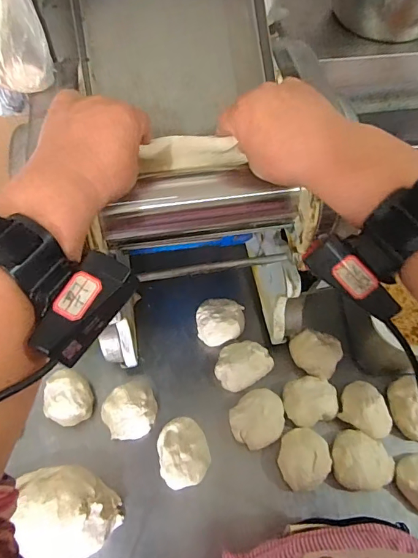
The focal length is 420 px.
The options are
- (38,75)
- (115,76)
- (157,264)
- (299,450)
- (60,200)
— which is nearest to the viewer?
(60,200)

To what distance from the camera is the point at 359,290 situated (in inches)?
11.42

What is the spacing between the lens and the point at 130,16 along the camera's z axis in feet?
1.415

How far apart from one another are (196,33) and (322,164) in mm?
254

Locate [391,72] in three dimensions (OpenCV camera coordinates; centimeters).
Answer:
(38.8, -44.0, 90.2)

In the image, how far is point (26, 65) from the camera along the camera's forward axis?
0.360 m

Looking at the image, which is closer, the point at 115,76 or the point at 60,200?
the point at 60,200

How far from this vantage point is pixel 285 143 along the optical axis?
296 mm

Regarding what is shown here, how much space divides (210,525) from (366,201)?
0.463m

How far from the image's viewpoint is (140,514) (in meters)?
0.538

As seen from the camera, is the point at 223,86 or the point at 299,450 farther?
the point at 299,450

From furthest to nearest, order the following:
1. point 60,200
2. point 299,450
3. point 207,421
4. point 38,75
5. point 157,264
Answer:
1. point 157,264
2. point 207,421
3. point 299,450
4. point 38,75
5. point 60,200

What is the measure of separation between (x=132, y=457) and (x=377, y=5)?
0.654m

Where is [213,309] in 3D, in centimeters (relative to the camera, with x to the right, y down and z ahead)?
(0.7, 4.7, 64.1)

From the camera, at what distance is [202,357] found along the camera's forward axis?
2.087 feet

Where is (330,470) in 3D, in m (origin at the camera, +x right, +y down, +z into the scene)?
(0.156, 0.247, 0.545)

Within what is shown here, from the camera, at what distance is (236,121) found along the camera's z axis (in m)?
0.325

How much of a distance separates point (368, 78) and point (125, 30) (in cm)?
67.5

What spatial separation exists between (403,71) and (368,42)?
394 millimetres

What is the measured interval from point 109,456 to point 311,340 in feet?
1.059

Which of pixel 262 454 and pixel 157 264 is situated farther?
pixel 157 264

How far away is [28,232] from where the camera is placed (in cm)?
25.4

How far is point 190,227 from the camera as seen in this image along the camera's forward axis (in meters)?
0.435
